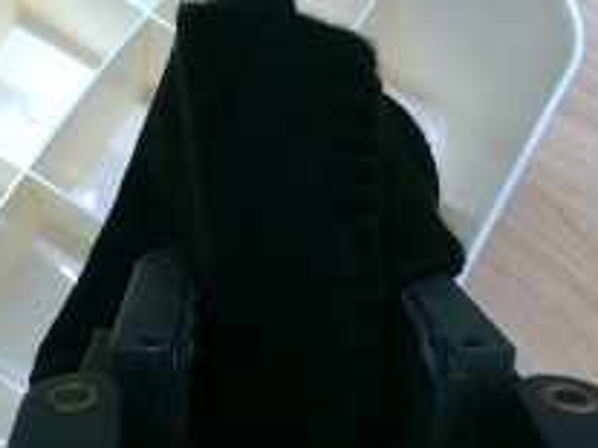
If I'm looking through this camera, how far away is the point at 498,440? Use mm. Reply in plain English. About 72 millimeters.
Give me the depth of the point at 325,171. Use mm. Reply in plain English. The depth is 78 millimeters.
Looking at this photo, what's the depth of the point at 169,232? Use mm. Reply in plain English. Somewhere near 97 millimeters.
